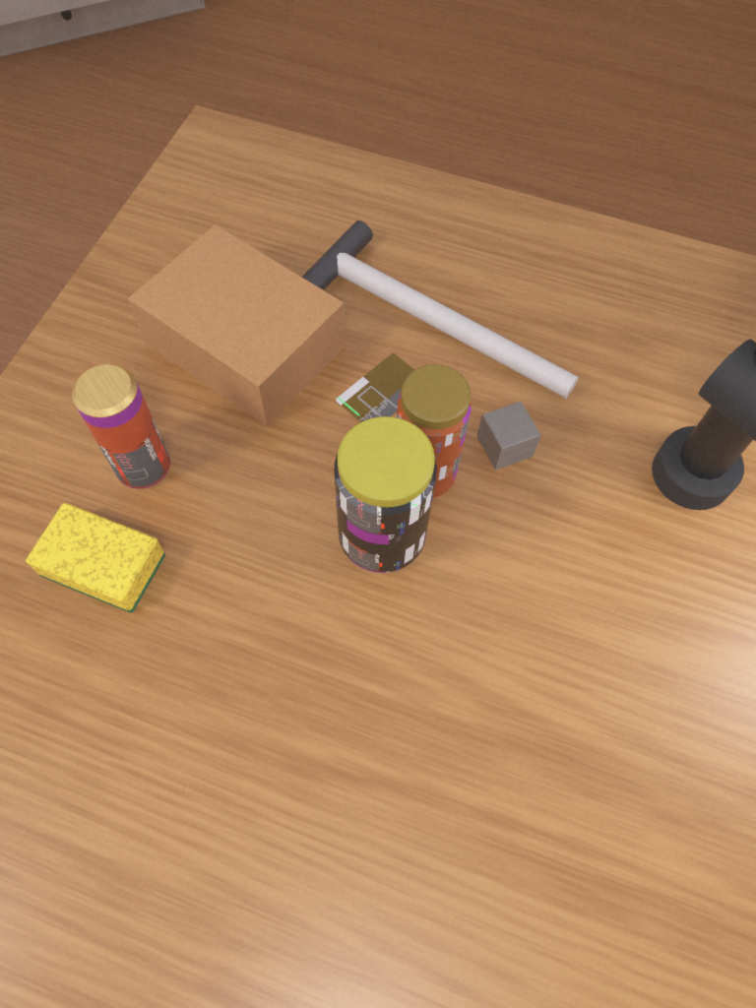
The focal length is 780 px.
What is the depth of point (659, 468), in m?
0.746
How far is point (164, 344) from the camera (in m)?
0.794
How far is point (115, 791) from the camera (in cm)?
62.7
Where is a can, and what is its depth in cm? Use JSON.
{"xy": [122, 424], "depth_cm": 65.1}
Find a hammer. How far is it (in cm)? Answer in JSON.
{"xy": [431, 310], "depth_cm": 82.5}
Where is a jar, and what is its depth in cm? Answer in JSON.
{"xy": [438, 415], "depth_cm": 62.9}
